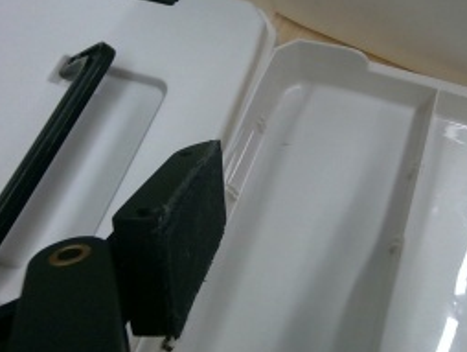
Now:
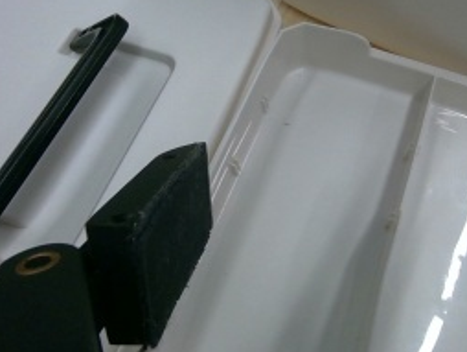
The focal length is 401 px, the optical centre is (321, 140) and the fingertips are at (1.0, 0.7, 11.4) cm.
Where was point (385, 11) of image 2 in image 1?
[383, 23]
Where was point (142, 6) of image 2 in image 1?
[132, 28]
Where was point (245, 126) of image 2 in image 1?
[241, 149]
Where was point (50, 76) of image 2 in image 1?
[41, 105]
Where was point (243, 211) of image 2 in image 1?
[243, 236]
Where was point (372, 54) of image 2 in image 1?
[371, 69]
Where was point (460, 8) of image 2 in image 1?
[462, 19]
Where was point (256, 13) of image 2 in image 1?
[249, 31]
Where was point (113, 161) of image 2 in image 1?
[111, 185]
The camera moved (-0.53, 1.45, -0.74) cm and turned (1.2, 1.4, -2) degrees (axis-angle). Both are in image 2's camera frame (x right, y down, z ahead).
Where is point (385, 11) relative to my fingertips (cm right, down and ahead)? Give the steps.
In image 1: (383, 23)
Lens distortion: small
Without the rotation = (383, 23) rotated by (-1.2, -1.4, 2) degrees = (377, 34)
Parallax in y = 34 - 11 = 23 px
Pixels from centre = 34 - 140 = -106 px
Depth = (focal length · move down - pixels from centre · move ahead) / parallax = (401 · 1.45 - (-106) · (-0.74)) / 23 = (581.45 - 78.44) / 23 = 503.01 / 23 = 21.9 cm
Right of the camera = (x - centre x) · depth / focal length = (385 - 321) · 21.9 / 401 = 3.5 cm
Down from the camera = (y - centre y) · depth / focal length = (11 - 140) · 21.9 / 401 = -7.0 cm
Offset = (right, down, depth) - fingertips = (3.5, -7.0, 21.9) - (1.0, 0.7, 11.4) = (2.5, -7.7, 10.5) cm
Would closing now pinch that exact spot? no
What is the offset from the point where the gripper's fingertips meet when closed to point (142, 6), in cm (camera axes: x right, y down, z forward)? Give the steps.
In image 1: (132, 28)
Lens distortion: small
Without the rotation = (132, 28) rotated by (-1.2, -1.4, 2) degrees = (125, 29)
Parallax in y = 29 - 6 = 23 px
Pixels from centre = 29 - 140 = -111 px
Depth = (focal length · move down - pixels from centre · move ahead) / parallax = (401 · 1.45 - (-111) · (-0.74)) / 23 = (581.45 - 82.14) / 23 = 499.31 / 23 = 21.7 cm
Right of the camera = (x - centre x) · depth / focal length = (142 - 321) · 21.7 / 401 = -9.7 cm
Down from the camera = (y - centre y) · depth / focal length = (6 - 140) · 21.7 / 401 = -7.3 cm
Offset = (right, down, depth) - fingertips = (-9.7, -7.3, 21.7) - (1.0, 0.7, 11.4) = (-10.7, -8.0, 10.3) cm
Would closing now pinch that exact spot? no
